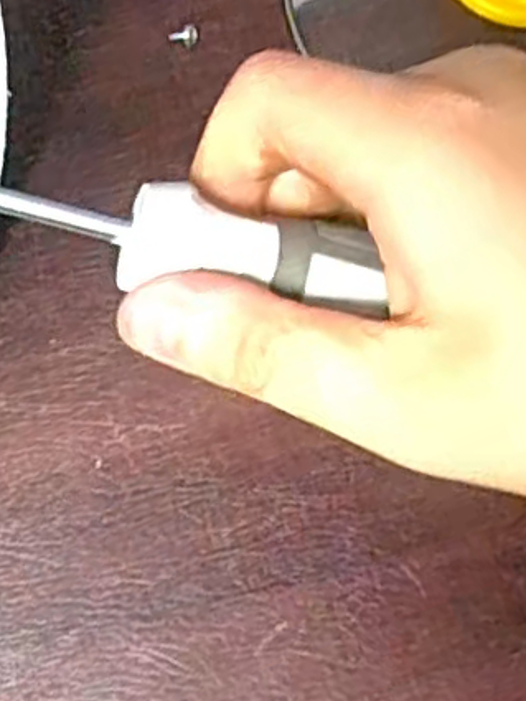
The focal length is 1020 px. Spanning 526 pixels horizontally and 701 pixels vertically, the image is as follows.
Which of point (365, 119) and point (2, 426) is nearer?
point (365, 119)

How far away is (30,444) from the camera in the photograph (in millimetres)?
314

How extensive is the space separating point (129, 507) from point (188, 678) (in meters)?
0.05

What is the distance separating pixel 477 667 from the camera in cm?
30.9

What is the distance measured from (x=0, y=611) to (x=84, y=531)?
1.27 inches

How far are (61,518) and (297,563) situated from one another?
0.07 m

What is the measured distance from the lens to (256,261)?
0.19m

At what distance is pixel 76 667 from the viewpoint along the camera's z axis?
299mm

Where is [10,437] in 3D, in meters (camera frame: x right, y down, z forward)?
(-0.078, 0.027, 0.314)

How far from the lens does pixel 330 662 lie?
306 millimetres

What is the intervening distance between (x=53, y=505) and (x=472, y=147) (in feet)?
0.64

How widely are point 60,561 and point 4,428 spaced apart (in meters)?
0.04

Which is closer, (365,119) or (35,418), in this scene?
(365,119)

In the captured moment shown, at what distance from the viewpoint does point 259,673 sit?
0.993 feet

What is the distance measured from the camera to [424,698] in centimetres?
30.7

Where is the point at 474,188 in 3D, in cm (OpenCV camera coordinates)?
(3.3, -2.6, 16.1)

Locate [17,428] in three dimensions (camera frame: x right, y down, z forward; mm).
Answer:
(-76, 24, 315)

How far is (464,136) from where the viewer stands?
0.526 feet

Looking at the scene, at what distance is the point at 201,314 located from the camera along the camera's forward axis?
18.0cm

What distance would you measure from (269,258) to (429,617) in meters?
0.16

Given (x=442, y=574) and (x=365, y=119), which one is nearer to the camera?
(x=365, y=119)
